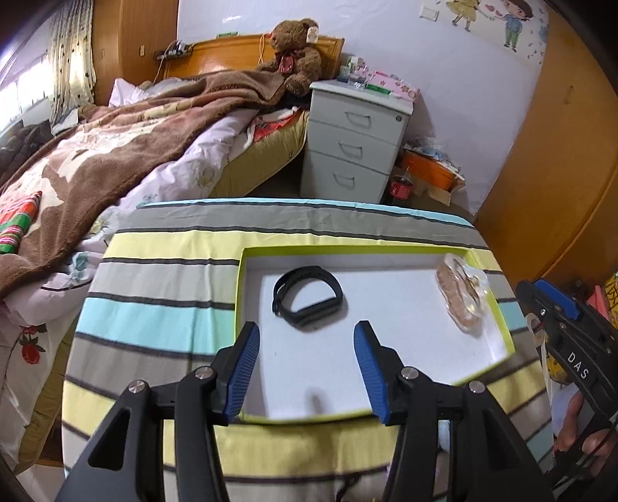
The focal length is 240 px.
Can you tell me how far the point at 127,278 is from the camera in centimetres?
21.1

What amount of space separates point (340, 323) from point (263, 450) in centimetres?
13.1

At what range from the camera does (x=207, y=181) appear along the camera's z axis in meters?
0.52

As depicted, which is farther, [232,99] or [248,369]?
[232,99]

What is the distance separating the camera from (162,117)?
2.331 feet

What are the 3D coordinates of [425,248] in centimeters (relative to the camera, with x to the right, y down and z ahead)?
(13.9, -2.1, 25.2)

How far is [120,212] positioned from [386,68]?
4.374 feet

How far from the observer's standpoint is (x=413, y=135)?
108.0cm

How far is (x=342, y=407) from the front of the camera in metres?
0.17

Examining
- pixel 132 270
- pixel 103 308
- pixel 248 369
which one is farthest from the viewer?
pixel 132 270

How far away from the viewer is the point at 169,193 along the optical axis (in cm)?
42.1

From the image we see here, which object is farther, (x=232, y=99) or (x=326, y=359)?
(x=232, y=99)

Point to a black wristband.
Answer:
(309,299)

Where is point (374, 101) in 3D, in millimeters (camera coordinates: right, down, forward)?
(255, -603, 695)

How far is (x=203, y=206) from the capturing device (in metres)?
0.30

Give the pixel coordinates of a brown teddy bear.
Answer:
(296,54)

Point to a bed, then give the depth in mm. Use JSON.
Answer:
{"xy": [116, 155], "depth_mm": 483}

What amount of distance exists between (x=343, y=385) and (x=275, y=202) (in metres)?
0.24

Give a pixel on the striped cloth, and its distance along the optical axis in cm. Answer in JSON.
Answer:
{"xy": [155, 321], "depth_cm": 18.9}

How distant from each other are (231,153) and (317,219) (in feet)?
1.63

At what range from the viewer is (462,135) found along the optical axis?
37.24 inches

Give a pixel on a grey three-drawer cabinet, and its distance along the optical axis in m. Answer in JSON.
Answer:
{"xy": [353, 147], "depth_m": 0.867}
